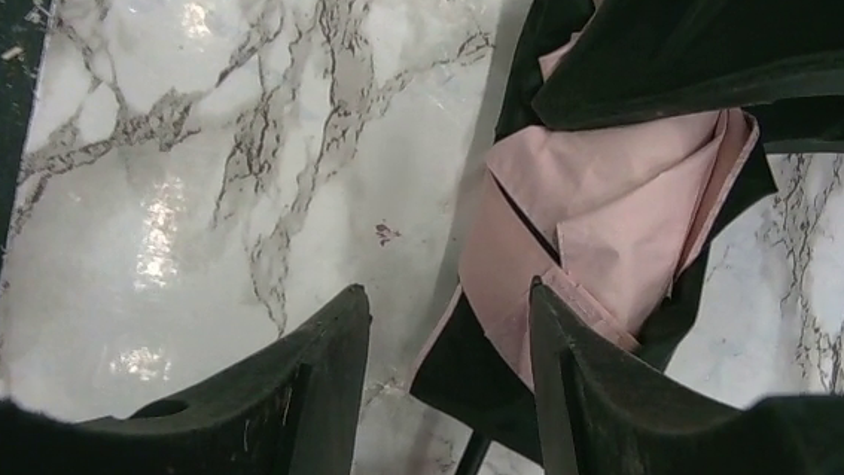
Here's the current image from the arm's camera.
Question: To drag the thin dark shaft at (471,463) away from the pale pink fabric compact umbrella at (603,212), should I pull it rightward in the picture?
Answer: no

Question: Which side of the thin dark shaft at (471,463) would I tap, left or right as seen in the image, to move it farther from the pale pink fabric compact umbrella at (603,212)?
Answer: right

